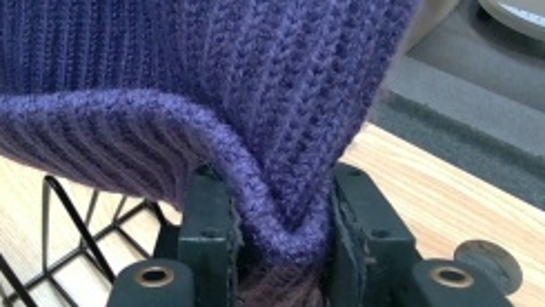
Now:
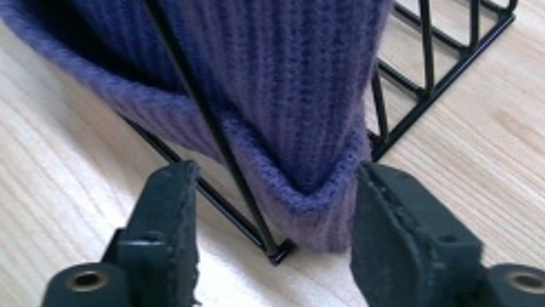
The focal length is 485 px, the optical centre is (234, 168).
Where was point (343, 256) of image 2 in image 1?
out of view
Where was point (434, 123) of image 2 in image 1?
out of view
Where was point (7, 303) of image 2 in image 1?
out of view
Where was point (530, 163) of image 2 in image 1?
out of view
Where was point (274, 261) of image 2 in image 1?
out of view
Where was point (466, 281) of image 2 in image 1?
on the gripper
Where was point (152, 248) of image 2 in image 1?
on the gripper
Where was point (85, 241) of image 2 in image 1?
out of view
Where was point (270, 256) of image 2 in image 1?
out of view
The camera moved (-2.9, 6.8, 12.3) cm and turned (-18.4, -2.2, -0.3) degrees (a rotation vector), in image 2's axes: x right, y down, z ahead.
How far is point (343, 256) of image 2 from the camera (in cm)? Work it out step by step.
Match in image 1: out of view, so can't triangulate
Depth by eye ≈ 17.6 cm
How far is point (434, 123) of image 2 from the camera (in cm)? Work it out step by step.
Match in image 1: out of view, so can't triangulate
Depth by eye ≈ 19.8 cm
